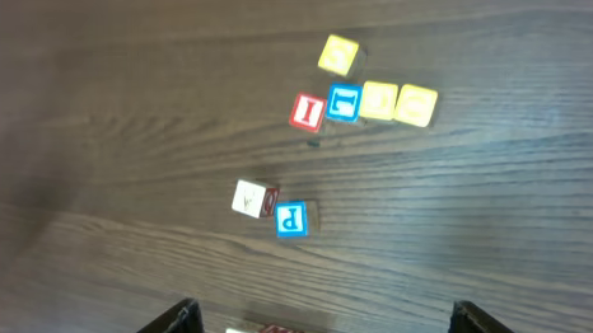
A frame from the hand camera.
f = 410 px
Range to the spot at pixel (x=563, y=308)?
=> approx. 30.5 centimetres
How long would a straight line from the spot at pixel (x=563, y=308) to the spot at pixel (x=444, y=176) be?
=> approx. 13.7 centimetres
In terms of depth, which comes first from the camera: the spot at pixel (x=377, y=6) or the spot at pixel (x=592, y=289)?
=> the spot at pixel (x=592, y=289)
Estimate how far from the lens the spot at pixel (x=439, y=94) is.
=> approx. 35.4 centimetres
For this image, determine the depth of the spot at pixel (x=572, y=155).
=> approx. 30.9 centimetres
